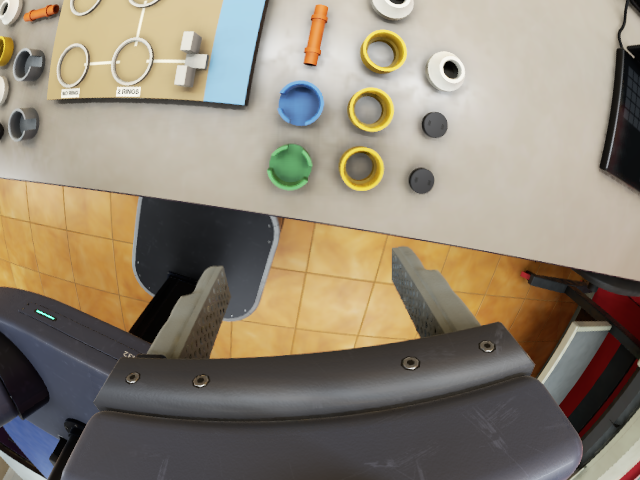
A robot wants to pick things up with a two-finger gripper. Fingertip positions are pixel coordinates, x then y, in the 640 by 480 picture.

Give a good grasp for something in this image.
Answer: [[300, 33], [332, 39]]

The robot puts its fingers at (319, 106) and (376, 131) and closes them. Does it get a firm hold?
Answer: No

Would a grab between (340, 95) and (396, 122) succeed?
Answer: Yes

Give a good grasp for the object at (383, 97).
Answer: [[362, 80], [374, 139]]

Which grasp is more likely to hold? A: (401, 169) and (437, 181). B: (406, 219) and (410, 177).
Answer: A

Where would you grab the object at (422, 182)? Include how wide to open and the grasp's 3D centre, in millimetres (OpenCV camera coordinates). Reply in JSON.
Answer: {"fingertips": [[409, 197], [428, 161]], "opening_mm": 52, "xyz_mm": [124, -76, 370]}

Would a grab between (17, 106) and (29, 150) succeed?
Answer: Yes

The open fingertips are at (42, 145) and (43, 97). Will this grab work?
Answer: No

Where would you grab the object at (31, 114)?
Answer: [[28, 100], [28, 146]]

